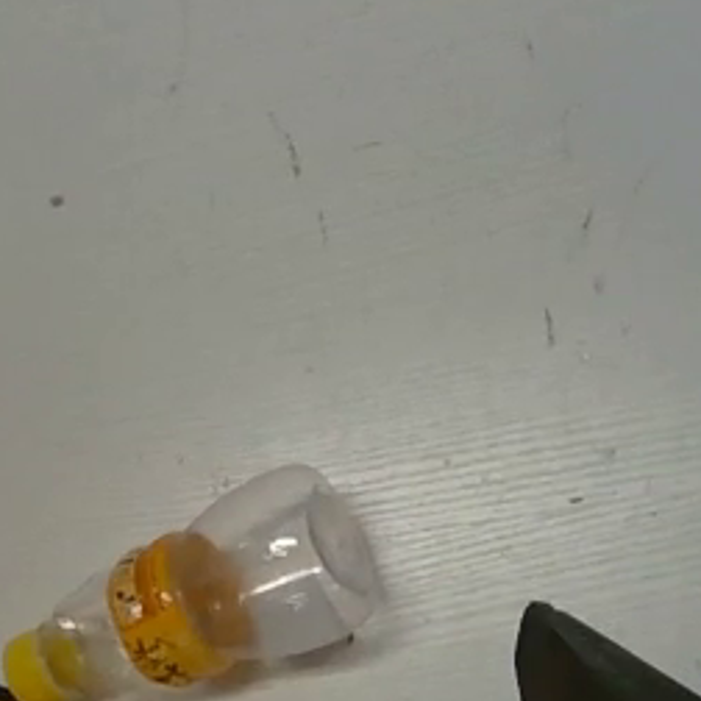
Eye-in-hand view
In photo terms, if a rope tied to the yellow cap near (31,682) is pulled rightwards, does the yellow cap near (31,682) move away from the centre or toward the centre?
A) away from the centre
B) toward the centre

B

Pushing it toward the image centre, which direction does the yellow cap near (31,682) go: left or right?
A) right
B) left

A

